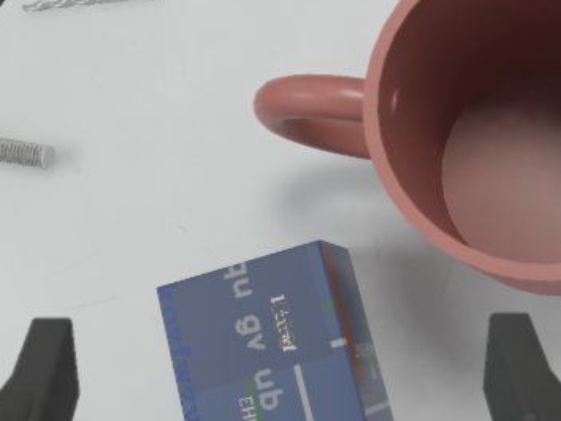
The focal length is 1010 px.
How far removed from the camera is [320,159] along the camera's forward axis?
1.019 feet

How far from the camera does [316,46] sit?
1.033 feet

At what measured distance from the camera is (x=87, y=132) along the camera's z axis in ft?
1.096

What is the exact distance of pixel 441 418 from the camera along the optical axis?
0.292 m

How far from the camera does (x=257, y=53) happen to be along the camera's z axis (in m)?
0.320

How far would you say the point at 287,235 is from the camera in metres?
0.311

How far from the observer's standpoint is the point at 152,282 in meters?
0.322

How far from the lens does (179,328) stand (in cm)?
27.9
